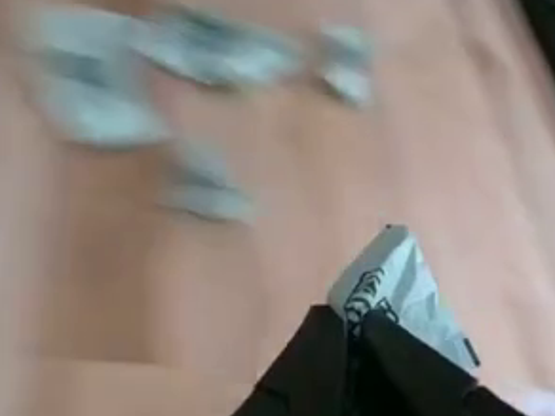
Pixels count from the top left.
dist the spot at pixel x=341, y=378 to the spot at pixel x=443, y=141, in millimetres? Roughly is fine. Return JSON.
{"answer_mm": 315}
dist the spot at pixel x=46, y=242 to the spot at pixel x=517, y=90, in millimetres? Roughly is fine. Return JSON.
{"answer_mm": 390}
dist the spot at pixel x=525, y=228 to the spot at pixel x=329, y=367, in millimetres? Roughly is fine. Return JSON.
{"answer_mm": 316}
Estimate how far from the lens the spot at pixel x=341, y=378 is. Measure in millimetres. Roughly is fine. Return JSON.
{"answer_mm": 77}
